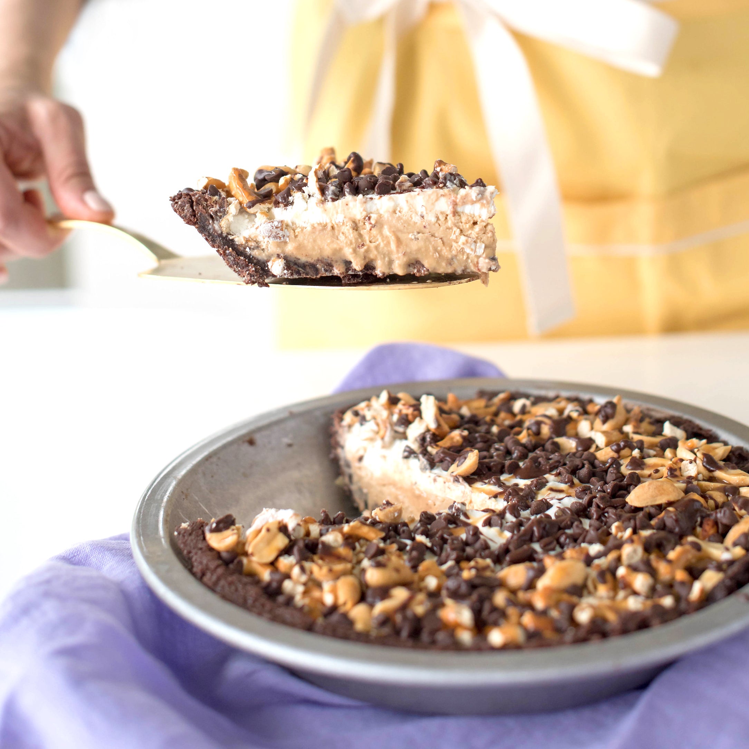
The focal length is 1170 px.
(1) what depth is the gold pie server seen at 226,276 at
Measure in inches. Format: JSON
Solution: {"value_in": 16.7}
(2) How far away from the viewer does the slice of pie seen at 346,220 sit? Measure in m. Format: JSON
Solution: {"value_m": 0.403}
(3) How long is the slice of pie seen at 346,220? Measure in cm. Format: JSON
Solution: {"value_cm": 11.0}
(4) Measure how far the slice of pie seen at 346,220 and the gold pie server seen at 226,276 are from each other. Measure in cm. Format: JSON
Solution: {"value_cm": 5.2}
